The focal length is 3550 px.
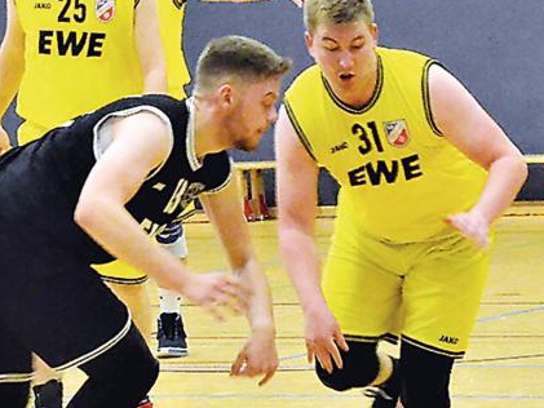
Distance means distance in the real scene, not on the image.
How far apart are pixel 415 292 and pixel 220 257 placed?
14.6 meters

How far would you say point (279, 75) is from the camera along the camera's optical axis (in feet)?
29.2

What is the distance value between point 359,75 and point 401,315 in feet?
3.51

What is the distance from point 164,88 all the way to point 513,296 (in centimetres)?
694

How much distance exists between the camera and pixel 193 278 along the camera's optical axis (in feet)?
26.8

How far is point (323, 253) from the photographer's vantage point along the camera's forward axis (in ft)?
78.1

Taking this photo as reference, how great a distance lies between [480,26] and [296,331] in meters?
10.9

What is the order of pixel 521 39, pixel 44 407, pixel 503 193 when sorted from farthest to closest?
pixel 521 39, pixel 44 407, pixel 503 193

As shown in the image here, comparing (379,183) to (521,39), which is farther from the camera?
(521,39)

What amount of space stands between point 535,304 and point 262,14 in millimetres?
11197

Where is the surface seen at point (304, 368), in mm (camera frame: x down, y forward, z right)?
(706, 15201, 138)

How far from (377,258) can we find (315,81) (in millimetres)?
652

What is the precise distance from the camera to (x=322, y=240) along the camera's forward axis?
84.6ft

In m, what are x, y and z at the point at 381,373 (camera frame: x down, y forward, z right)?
(0.50, 10.52, 0.33)

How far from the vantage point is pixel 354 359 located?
33.5 ft

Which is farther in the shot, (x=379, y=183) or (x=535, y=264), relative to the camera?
(x=535, y=264)

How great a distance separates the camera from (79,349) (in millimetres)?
8906

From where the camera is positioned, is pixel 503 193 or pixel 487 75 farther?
pixel 487 75

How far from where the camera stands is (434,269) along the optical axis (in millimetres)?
10014

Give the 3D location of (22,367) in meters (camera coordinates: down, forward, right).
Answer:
(0.43, 9.22, -0.65)

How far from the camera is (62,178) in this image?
9.16 metres

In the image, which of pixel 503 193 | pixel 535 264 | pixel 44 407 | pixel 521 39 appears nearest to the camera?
pixel 503 193

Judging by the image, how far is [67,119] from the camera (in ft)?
42.2
